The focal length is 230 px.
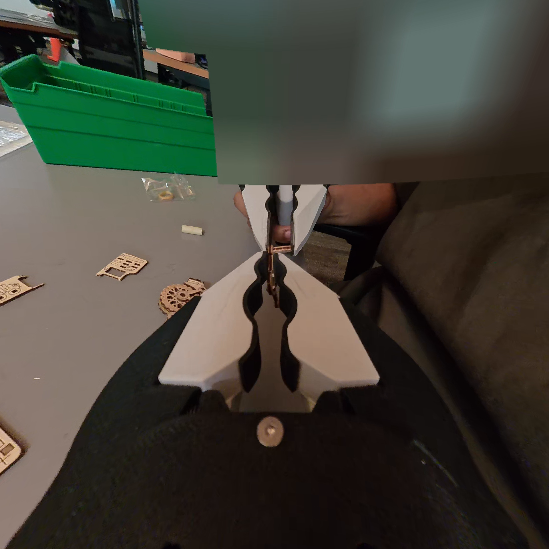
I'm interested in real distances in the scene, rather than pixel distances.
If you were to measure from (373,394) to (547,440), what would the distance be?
0.129m

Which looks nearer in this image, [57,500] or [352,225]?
[57,500]

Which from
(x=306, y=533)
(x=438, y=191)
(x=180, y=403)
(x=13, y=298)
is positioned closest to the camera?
(x=306, y=533)

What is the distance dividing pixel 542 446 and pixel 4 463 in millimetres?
275

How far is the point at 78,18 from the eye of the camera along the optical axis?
204.7 cm

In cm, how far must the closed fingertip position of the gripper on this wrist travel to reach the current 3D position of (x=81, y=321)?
16.9

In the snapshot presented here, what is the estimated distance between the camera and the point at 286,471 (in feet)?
0.145

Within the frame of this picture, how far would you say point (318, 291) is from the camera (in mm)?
98

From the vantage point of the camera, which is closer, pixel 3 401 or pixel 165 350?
pixel 165 350

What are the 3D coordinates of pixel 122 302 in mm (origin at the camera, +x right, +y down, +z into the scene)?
(-137, 25, 208)

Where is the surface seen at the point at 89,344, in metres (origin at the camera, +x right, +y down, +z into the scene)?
(-0.141, 0.053, 0.176)

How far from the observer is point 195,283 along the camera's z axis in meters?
0.220

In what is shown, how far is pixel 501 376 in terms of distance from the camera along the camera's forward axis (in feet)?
0.438

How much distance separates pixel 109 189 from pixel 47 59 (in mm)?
3755

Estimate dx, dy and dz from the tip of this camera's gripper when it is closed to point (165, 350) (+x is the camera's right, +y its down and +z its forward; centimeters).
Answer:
(-3.4, 3.8, -8.1)

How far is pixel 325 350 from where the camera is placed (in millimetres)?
72

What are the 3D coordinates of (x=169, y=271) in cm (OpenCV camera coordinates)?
(-11.4, -0.4, 25.0)

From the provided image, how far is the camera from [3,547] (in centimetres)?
10.5

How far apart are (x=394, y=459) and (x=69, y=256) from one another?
0.300 m

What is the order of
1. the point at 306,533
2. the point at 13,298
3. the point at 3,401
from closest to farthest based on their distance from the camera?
the point at 306,533 → the point at 3,401 → the point at 13,298

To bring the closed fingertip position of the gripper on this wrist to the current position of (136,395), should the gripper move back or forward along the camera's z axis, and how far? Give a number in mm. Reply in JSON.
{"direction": "back", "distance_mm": 92}

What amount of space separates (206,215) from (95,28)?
320.0 centimetres

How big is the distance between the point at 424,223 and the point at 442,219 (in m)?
0.018

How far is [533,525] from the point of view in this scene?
0.118 meters

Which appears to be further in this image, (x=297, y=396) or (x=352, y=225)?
(x=352, y=225)

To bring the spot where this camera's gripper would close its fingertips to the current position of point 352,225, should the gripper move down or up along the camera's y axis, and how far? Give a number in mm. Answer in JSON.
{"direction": "up", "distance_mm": 68}

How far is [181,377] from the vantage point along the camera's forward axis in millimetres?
65
